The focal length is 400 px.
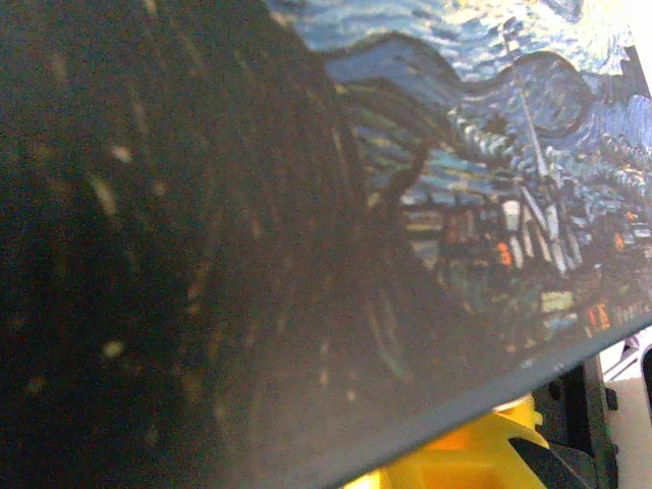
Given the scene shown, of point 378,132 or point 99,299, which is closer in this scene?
point 99,299

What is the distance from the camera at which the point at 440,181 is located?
2.64 inches

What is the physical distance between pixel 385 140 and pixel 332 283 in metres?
0.025

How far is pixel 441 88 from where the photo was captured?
73 mm

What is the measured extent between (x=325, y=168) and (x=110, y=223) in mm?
28

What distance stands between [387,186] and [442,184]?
0.040 feet

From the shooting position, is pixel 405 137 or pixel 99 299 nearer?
pixel 99 299

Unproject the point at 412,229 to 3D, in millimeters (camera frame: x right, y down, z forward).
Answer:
(14, -2, 62)

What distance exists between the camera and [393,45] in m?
0.069

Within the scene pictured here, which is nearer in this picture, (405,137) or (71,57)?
(71,57)

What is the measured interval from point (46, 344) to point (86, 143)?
0.84 inches

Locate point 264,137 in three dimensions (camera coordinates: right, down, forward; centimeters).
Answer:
(-0.7, -1.4, 5.3)

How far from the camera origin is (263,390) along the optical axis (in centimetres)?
4.9

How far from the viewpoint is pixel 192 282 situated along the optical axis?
0.046 meters

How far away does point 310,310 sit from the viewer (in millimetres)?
53

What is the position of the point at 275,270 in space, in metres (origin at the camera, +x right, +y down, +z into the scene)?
(-0.006, 0.003, 0.051)

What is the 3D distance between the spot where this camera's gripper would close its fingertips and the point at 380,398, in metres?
0.040

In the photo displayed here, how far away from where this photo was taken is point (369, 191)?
5.9 centimetres

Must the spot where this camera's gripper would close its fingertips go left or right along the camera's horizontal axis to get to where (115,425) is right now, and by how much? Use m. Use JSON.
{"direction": "left", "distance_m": 0.022}

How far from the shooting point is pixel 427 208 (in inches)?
2.54

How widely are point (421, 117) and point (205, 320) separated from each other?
48 millimetres

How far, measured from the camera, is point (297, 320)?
52 mm

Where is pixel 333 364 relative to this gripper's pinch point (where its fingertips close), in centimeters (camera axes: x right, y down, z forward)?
(0.1, -1.9, -4.0)
